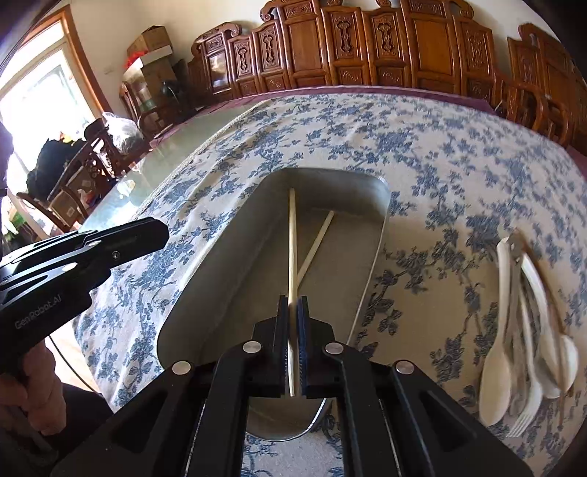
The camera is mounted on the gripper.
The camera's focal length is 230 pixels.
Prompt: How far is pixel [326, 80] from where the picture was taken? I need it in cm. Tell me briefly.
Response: Estimated at 101.0 cm.

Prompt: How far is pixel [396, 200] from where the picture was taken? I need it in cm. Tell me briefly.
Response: Estimated at 23.0 cm.

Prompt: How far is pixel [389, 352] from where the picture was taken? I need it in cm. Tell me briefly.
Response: Estimated at 14.3 cm.

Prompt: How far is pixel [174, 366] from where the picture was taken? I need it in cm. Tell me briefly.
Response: Estimated at 6.3 cm.

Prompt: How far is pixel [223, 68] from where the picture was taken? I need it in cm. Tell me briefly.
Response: Estimated at 120.6 cm.

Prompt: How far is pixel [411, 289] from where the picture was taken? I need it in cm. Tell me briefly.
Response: Estimated at 16.7 cm.

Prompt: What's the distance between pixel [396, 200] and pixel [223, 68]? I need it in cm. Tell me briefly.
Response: About 170.9 cm apart.

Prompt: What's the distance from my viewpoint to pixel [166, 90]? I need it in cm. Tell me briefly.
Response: Looks like 120.8 cm.

